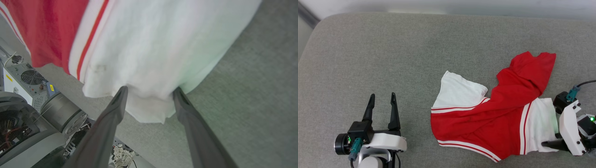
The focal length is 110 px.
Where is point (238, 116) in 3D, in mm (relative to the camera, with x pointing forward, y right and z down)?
(84, 69, 25)

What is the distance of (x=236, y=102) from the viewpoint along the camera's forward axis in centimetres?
8.1

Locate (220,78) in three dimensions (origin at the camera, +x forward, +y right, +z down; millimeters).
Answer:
(79, 51, -3)

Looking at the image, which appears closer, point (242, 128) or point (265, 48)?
point (265, 48)

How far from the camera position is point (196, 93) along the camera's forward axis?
3.53 inches

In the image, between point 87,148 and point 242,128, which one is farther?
point 242,128

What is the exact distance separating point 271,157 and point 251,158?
1.5cm

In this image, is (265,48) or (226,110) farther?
(226,110)

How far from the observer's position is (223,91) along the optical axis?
82mm

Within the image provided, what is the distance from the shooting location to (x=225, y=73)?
3.03 inches

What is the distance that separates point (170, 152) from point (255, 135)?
0.297 ft

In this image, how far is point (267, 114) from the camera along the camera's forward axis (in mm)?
76

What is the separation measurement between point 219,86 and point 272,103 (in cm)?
3.6

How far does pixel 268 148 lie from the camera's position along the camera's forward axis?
8.7 centimetres

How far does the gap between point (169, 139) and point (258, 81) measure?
3.97 inches

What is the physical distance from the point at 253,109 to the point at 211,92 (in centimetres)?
3.0

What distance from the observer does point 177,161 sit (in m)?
0.140

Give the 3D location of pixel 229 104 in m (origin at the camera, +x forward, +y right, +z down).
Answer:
(0.084, 0.061, 0.016)

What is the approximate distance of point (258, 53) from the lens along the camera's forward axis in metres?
0.065

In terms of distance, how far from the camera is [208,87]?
8.5 centimetres

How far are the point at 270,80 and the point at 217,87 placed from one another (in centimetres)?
3.0
